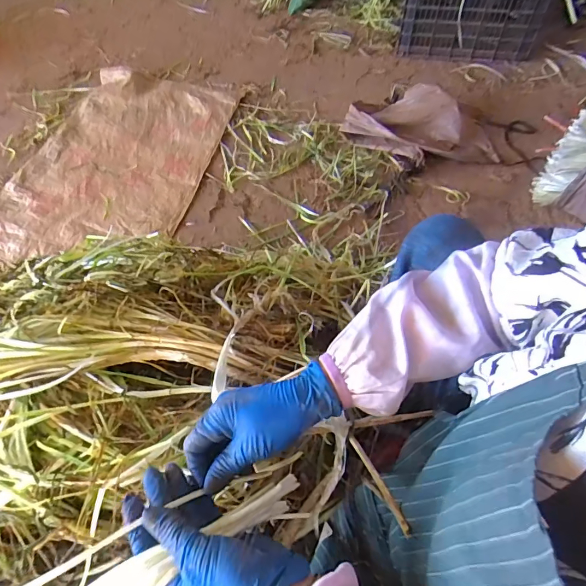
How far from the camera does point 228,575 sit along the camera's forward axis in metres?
0.273

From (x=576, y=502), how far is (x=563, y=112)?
1493 millimetres

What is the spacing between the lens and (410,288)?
36.7 cm

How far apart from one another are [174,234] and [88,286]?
626 millimetres

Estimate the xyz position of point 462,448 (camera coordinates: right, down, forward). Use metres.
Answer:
(0.132, 0.121, 0.320)

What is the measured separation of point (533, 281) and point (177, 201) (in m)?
1.016

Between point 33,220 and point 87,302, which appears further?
point 33,220

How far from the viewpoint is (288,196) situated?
1171 millimetres

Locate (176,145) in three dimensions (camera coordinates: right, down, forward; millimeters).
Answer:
(-368, -464, 1291)

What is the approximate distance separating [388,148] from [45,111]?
3.820 ft

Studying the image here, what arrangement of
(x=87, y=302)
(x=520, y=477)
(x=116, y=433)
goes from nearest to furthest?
(x=520, y=477) → (x=116, y=433) → (x=87, y=302)

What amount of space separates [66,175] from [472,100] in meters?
1.335

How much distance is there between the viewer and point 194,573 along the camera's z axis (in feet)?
0.914

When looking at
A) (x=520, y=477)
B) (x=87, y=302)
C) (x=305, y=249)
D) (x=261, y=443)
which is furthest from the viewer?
(x=305, y=249)

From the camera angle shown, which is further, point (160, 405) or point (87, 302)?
point (87, 302)

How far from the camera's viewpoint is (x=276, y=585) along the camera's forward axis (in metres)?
0.271

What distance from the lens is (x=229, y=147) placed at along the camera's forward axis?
130.2 centimetres

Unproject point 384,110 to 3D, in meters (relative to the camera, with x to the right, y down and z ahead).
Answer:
(0.290, -0.577, 1.297)

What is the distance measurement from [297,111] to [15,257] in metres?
0.964

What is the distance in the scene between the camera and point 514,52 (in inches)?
57.91

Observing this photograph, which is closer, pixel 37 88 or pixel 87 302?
pixel 87 302

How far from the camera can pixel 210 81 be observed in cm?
153.5

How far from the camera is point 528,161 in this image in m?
1.192
